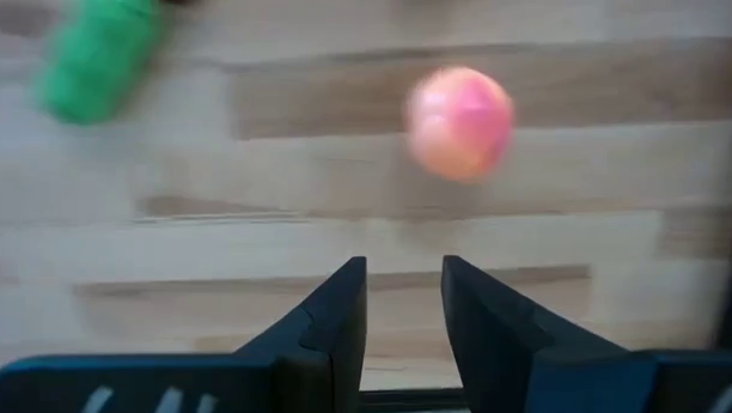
1. 9.9 centimeters: is the surface at (514, 189) farther than that from the camera? Yes or no?
yes
2. Kindly provide the distance between the surface at (361, 204) and the surface at (13, 74). I need it in centimetres.
20.3 centimeters
3. Can you tell how far the surface at (707, 149) is from the camera (centimetres)?
21.8 centimeters
4. Taking depth into account, what's the distance between the surface at (514, 189) and the surface at (415, 71) (centimetres)?
9.0 centimeters
